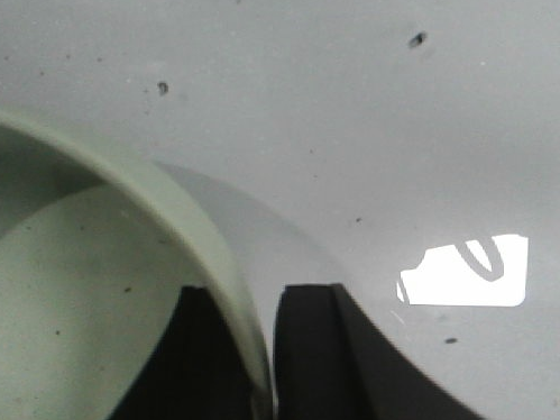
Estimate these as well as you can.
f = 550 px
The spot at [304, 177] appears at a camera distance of 15.6 centimeters.
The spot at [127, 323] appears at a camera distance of 17.1 centimeters.
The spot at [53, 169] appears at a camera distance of 15.2 centimeters.
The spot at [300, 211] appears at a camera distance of 15.9 centimeters.
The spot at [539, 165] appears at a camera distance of 14.7 centimeters.
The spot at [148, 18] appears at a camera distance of 14.9 centimeters.
